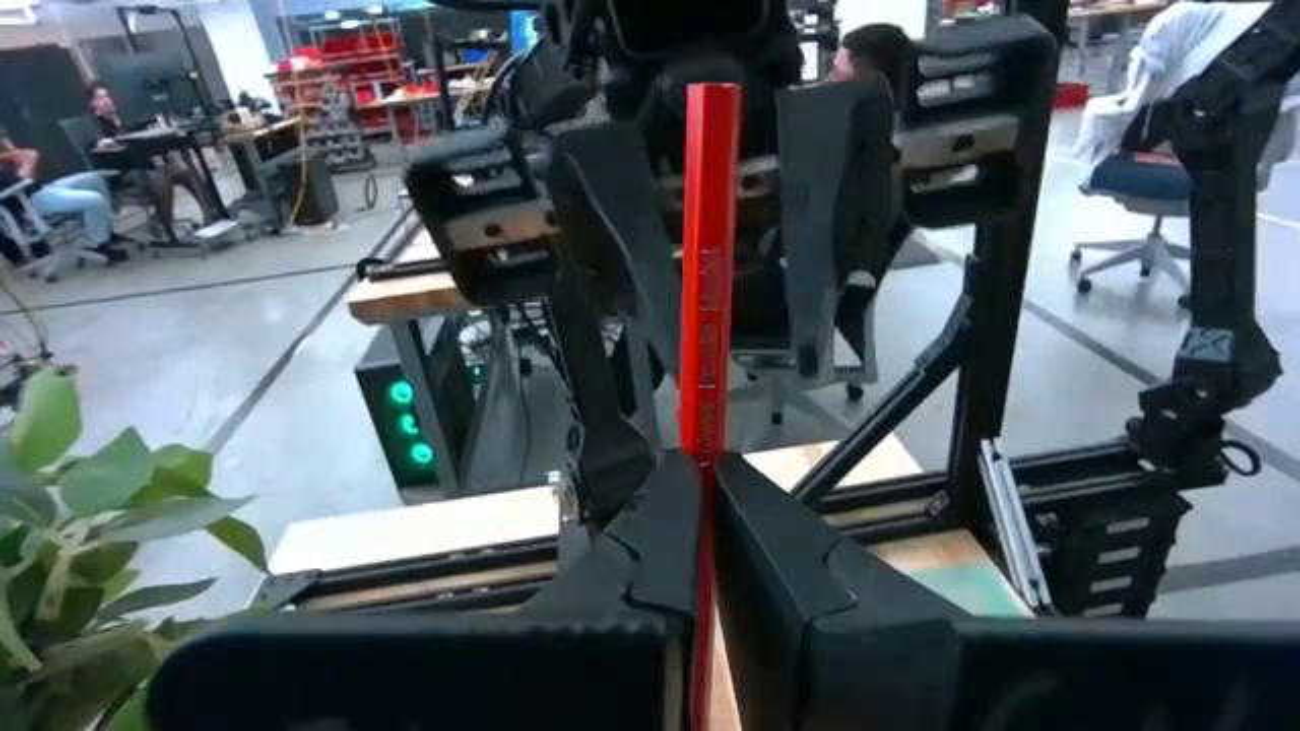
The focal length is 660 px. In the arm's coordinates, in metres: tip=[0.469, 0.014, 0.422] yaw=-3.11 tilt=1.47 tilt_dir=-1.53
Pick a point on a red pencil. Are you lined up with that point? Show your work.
Red pencil: at (707, 264)
Going straight down, the gripper lands at: (715, 485)
Offset right in the image ≈ 0.002 m
Offset up in the image ≈ 0.004 m
Image right, in the arm's axes = (cos(yaw), sin(yaw)) = (cos(-3.11), sin(-3.11)) = (-1.000, -0.032)
Image up, in the arm's axes = (-sin(yaw), cos(yaw)) = (0.032, -1.000)
Move = offset right × image right + offset up × image up = 0.002 × (-1.000, -0.032) + 0.004 × (0.032, -1.000) = (-0.002, -0.004) m
Goal = tip + move = (0.469, 0.014) + (-0.002, -0.004) = (0.467, 0.010) m
Distance to move = √((-0.002)² + (-0.004)²) = 0.004 m
Lined up (within 0.02 m)? 0.004 < 0.02, so yes
